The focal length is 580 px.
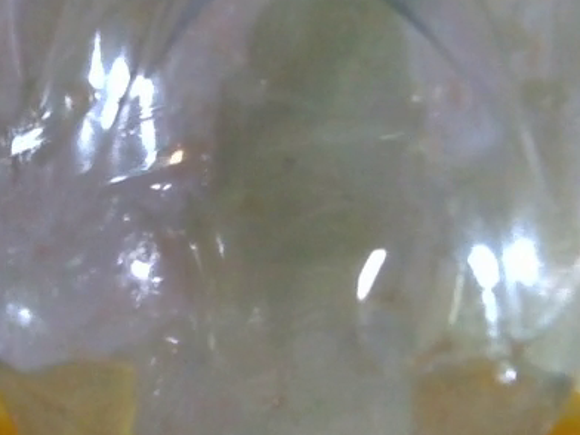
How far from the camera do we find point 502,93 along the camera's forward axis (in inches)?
3.33

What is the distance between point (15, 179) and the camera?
0.099 meters

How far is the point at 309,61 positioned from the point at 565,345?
0.064m

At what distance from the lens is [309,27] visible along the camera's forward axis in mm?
84

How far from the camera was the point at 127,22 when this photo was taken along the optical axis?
0.283 feet

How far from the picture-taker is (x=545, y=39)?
81 mm

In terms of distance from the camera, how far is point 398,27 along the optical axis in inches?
3.24

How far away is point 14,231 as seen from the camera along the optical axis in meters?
0.101

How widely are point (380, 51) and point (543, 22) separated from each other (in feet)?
0.074

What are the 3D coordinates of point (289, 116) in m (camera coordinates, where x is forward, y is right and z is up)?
(0.090, 0.000, 0.016)

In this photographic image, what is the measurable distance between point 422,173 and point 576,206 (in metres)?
0.024

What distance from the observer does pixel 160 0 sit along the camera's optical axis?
8.5 cm

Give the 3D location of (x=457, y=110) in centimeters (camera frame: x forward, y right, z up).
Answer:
(8.6, 2.5, 1.6)

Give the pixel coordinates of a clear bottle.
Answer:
[267,224]
